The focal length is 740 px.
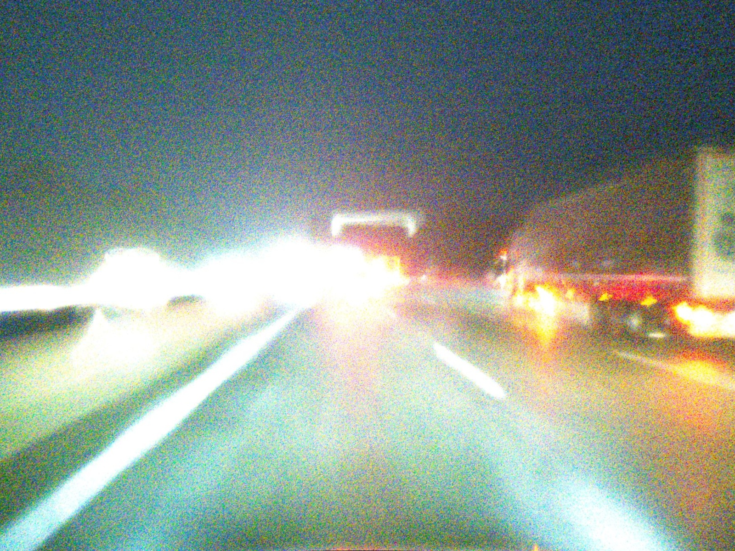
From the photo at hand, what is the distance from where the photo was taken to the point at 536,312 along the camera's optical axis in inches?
956

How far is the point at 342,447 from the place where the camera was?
255 inches

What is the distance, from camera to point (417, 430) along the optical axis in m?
7.14

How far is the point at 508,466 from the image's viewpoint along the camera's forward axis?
6.01 metres

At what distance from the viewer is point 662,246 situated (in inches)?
547

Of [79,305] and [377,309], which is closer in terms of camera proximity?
[79,305]

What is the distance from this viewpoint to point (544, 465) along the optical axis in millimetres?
5851

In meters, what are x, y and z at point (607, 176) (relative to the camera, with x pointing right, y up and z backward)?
(6.24, 2.46, -19.37)

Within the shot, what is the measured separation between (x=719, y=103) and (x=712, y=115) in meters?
0.22

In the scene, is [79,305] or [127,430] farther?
[79,305]

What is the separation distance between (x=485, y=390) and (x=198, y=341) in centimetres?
635

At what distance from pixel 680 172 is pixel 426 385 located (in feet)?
23.3

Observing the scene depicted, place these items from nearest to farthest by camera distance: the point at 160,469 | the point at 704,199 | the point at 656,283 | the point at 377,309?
1. the point at 160,469
2. the point at 704,199
3. the point at 656,283
4. the point at 377,309

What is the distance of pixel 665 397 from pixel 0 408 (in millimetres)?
7336

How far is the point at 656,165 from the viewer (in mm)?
16469

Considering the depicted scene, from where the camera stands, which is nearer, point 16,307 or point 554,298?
point 16,307

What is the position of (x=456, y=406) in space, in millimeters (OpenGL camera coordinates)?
(1010, -1421, -8473)

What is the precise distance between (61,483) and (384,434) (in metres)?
2.84

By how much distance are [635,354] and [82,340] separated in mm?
10561

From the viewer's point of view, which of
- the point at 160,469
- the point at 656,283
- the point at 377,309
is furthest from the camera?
the point at 377,309

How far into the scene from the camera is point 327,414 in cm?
780

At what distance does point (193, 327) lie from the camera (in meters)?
14.5

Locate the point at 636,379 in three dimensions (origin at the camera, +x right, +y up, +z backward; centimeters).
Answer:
(389, -144, -1082)
